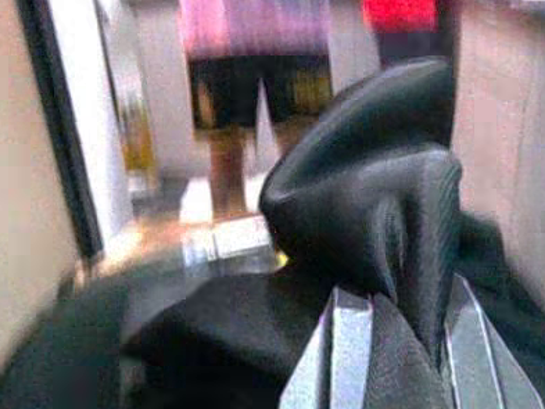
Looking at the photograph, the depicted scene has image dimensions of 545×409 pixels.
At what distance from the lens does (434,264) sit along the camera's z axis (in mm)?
90

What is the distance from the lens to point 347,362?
0.260 feet

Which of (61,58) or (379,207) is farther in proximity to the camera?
(61,58)

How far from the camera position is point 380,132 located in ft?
0.445

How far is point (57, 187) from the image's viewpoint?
3.360 ft

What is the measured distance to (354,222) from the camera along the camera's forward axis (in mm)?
104

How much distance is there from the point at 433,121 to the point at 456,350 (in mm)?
72

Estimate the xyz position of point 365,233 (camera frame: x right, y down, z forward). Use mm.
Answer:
(17, 5, 101)

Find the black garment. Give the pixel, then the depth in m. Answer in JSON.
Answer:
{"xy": [369, 175], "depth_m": 0.110}

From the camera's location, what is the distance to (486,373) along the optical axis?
0.248 feet

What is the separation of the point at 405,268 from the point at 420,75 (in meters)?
0.065

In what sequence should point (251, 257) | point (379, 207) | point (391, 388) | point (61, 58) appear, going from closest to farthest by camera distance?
point (391, 388)
point (379, 207)
point (251, 257)
point (61, 58)

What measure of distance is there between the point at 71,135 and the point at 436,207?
3.280ft

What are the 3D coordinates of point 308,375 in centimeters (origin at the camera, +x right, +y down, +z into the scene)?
(0.5, 2.4, 7.9)

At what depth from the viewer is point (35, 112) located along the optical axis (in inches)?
37.83

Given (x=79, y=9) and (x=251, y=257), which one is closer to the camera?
(x=251, y=257)

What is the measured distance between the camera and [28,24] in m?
0.936
